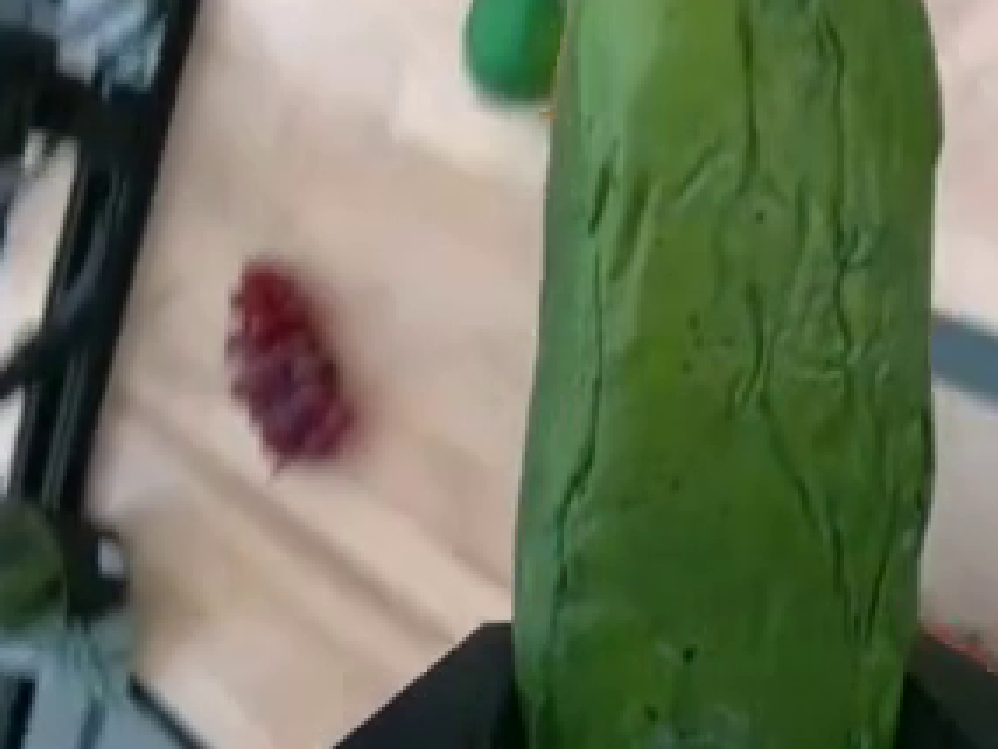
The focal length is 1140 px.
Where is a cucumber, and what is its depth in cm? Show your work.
Pixel: (726, 463)
Edges: (528, 454), (930, 475)
Size in the image = √((930 - 528)² + (475 - 454)²) = 403 px
Real size ≈ 3.0 cm
Distance = focal length · real size / size in the image = 1140 · 3.0 / 403 = 8.5 cm
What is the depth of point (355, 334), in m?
0.66
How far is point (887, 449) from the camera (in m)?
0.08
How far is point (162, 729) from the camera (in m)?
0.79
